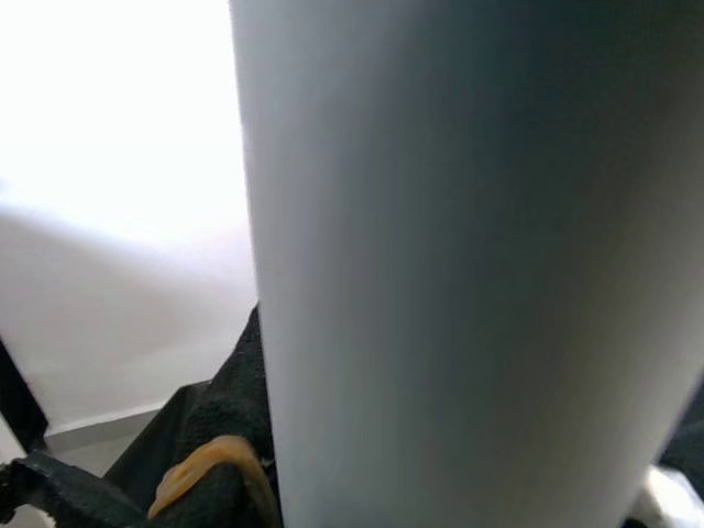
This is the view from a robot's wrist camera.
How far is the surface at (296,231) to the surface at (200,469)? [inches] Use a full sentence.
The surface at (296,231) and the surface at (200,469) sit about 1.5 inches from each other.

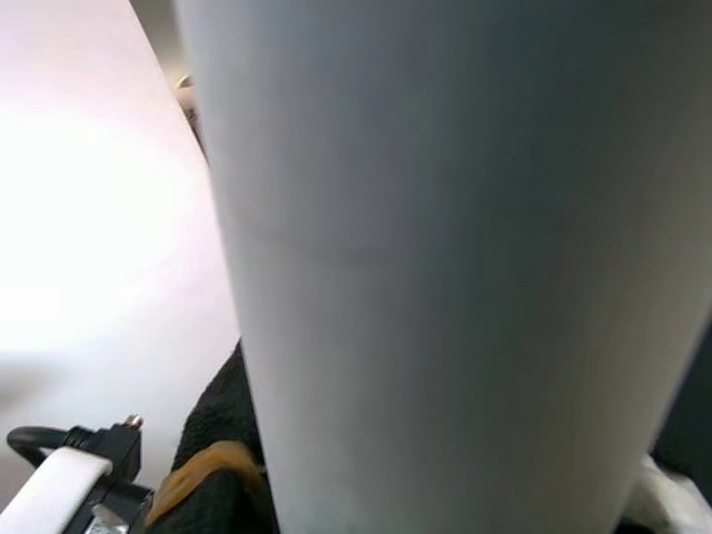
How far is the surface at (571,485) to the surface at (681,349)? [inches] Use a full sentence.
The surface at (571,485) and the surface at (681,349) sit about 1.0 inches from each other.

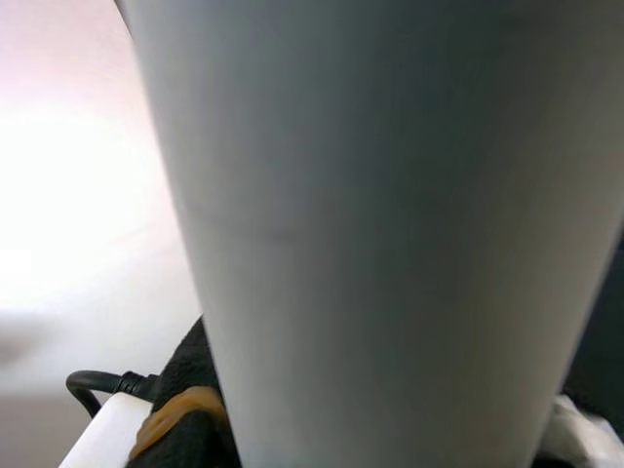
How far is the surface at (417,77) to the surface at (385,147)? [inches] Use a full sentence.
The surface at (417,77) and the surface at (385,147) sit about 0.3 inches from each other.

